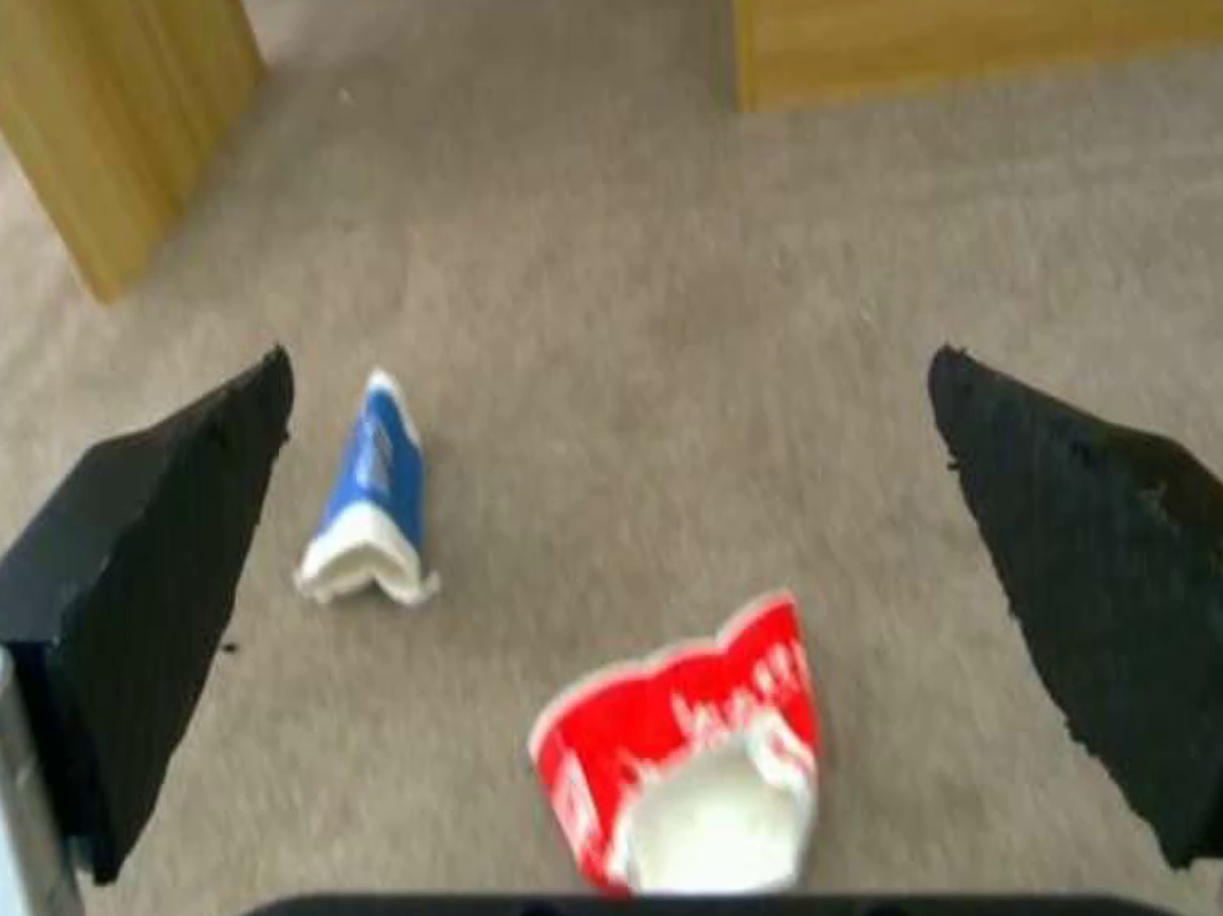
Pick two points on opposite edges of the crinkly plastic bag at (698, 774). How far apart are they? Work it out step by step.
True span ~ 12.5 cm
Edges: (565, 835), (817, 722)
Apparent span = sqrt((817 - 565)**2 + (835 - 722)**2) = 276 px
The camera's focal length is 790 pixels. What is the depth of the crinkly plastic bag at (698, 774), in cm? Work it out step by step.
Distance from the camera = focal length * true span / apparent span = 790 * 12.5 / 276 = 35.8 cm
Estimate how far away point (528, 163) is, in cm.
77.6
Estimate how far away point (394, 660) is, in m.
0.479
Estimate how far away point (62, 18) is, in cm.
75.9
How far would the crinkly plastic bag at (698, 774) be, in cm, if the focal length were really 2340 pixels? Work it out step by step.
Distance from the camera = focal length * true span / apparent span = 2340 * 12.5 / 276 = 106.0 cm
